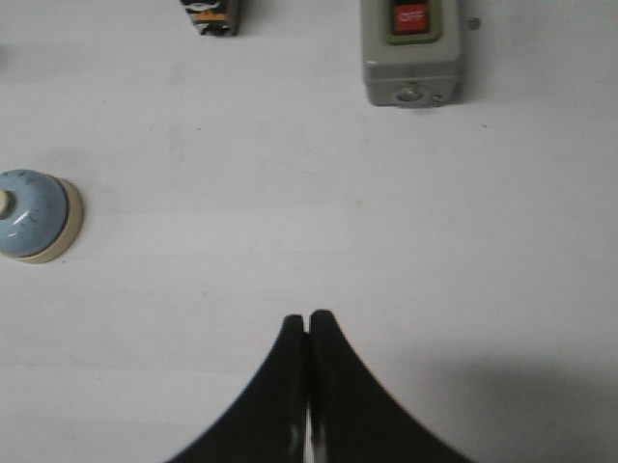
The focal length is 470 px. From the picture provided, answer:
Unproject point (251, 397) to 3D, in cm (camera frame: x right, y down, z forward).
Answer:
(-0.9, 2.9, 7.7)

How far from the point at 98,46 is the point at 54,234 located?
157 millimetres

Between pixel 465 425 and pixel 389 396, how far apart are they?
218 mm

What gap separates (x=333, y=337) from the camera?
9.9cm

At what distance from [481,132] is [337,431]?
0.28m

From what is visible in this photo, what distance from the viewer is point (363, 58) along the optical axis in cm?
28.7

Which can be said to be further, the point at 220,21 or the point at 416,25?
the point at 220,21

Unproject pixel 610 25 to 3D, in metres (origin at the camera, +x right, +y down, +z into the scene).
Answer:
(0.205, -0.131, 0.321)

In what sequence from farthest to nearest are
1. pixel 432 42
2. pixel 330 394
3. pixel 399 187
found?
pixel 399 187 → pixel 432 42 → pixel 330 394

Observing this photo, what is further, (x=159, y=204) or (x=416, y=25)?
(x=159, y=204)

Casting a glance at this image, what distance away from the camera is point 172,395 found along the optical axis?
0.29 meters

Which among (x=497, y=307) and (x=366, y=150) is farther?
(x=366, y=150)

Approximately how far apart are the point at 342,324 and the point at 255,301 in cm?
5.7

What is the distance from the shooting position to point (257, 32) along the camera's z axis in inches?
14.09

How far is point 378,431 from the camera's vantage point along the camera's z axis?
0.221ft

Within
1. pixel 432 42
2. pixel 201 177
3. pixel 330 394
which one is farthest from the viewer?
pixel 201 177

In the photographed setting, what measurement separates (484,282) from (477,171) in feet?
0.23

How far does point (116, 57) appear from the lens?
36.8 centimetres

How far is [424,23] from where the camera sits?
280mm

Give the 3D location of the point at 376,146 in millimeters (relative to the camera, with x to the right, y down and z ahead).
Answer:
(47, -50, 319)

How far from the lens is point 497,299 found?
28.1 cm

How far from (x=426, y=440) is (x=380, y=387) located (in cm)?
1.5

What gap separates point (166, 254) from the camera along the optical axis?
0.32 m
